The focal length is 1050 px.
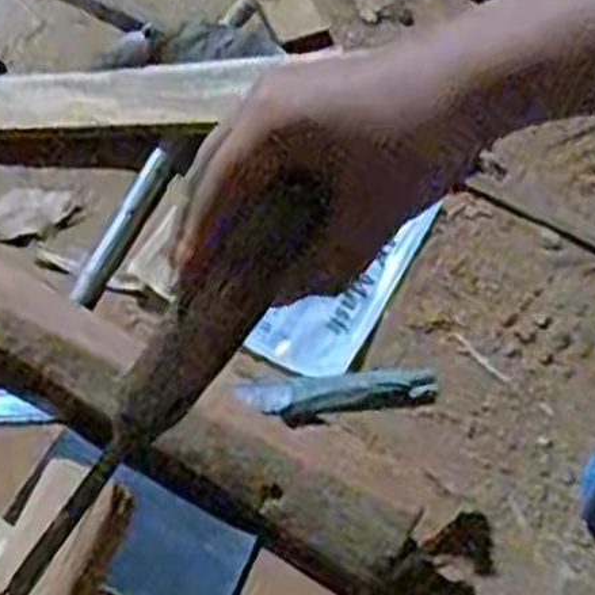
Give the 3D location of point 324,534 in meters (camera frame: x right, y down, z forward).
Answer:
(0.014, 0.123, 0.559)

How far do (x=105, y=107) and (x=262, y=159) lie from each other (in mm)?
433

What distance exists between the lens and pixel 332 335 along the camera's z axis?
27.62 inches

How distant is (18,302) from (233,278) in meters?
0.262

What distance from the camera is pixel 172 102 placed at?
2.443ft

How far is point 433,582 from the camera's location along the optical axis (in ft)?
2.098

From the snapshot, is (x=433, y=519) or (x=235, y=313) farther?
(x=433, y=519)

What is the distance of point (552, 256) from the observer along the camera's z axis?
74.0 centimetres

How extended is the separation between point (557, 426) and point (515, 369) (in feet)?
0.149

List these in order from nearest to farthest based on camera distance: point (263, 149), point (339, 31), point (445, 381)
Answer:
point (263, 149), point (445, 381), point (339, 31)

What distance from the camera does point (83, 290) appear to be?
71.4 centimetres

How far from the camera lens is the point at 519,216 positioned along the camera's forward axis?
2.474 ft

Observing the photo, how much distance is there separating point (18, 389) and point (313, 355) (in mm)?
196

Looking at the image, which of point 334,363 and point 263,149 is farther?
point 334,363

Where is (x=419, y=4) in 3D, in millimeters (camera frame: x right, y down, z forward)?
(99, -238, 851)

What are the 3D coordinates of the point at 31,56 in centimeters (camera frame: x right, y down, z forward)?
(-20.5, -18.7, 79.6)

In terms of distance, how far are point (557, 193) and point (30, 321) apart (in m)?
0.381

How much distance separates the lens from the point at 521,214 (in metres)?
0.755

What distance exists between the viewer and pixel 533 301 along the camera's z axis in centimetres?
72.5

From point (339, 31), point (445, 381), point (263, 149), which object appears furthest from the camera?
point (339, 31)

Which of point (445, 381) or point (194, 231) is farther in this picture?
point (445, 381)

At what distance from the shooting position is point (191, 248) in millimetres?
368

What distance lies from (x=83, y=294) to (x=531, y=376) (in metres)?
0.303
